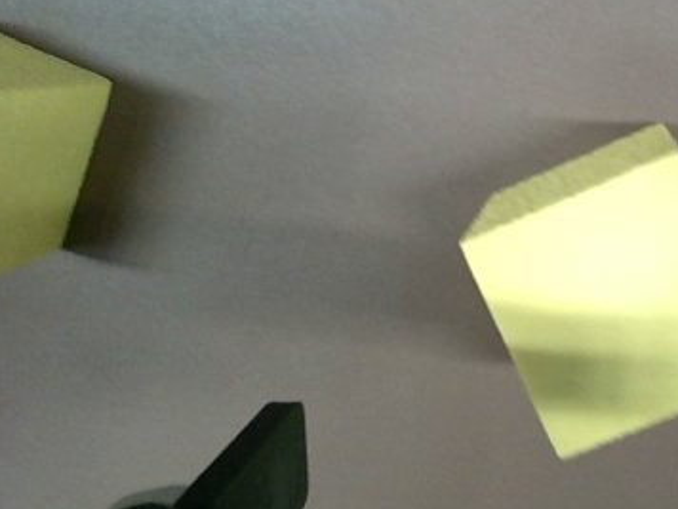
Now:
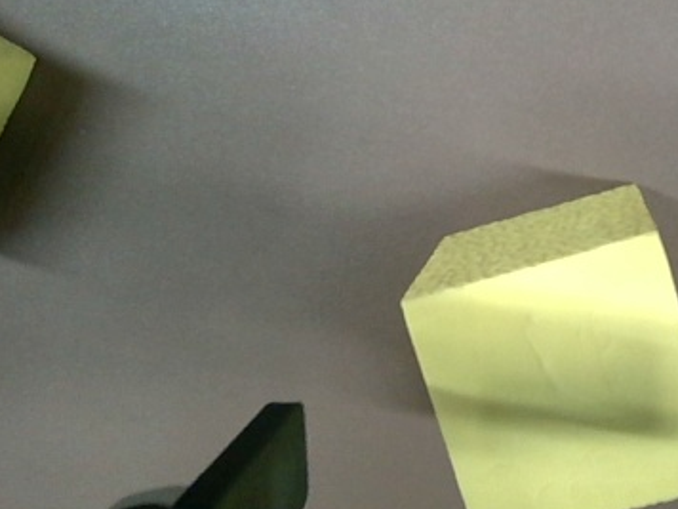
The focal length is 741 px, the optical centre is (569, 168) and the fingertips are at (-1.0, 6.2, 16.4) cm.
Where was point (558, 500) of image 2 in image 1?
[626, 408]
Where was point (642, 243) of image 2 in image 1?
[669, 164]
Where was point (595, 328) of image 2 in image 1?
[636, 249]
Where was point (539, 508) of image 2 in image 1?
[609, 417]
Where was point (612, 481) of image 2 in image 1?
[671, 385]
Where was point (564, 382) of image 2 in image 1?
[615, 301]
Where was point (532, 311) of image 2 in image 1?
[577, 239]
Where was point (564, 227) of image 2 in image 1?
[599, 165]
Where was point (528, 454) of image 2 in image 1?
[592, 369]
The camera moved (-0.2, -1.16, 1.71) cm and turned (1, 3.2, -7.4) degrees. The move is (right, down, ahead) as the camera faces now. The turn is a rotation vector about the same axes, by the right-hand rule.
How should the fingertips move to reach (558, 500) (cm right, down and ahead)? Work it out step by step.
Same point in image 1: (626, 408)
Lens distortion: small
Corrected for the turn = (626, 408) rotated by (-1, -3.2, 7.4) degrees = (553, 425)
Shift in y = 425 − 500 = -75 px
Pixels from centre = 425 − 168 = 257 px
Depth = (focal length × move down − pixels from centre × move ahead) / shift = (741 × (-1.16) − 257 × 1.71) / (-75) = (-859.56 − 439.47) / (-75) = -1299.03 / (-75) = 17.3 cm
Right of the camera = (x − centre x) × depth / focal length = (558 − 569) × 17.3 / 741 = -0.3 cm
Down from the camera = (y − centre y) × depth / focal length = (500 − 168) × 17.3 / 741 = 7.8 cm
From the fingertips = (right, down, depth) − fingertips = (-0.3, 7.8, 17.3) − (-1.0, 6.2, 16.4) = (0.7, 1.6, 0.9) cm
If I closed now, would that point be between the fingertips? maybe
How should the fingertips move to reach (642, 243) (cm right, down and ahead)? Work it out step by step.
Same point in image 1: (669, 164)
Lens distortion: small
Corrected for the turn = (669, 164) rotated by (-1, -3.2, 7.4) degrees = (626, 187)
Shift in y = 187 − 243 = -56 px
Pixels from centre = 187 − 168 = 19 px
Depth = (focal length × move down − pixels from centre × move ahead) / shift = (741 × (-1.16) − 19 × 1.71) / (-56) = (-859.56 − 32.49) / (-56) = -892.05 / (-56) = 15.9 cm
Right of the camera = (x − centre x) × depth / focal length = (642 − 569) × 15.9 / 741 = 1.6 cm
Down from the camera = (y − centre y) × depth / focal length = (243 − 168) × 15.9 / 741 = 1.6 cm
From the fingertips = (right, down, depth) − fingertips = (1.6, 1.6, 15.9) − (-1.0, 6.2, 16.4) = (2.6, -4.6, -0.5) cm
If I closed now, would that point be between the fingertips? no
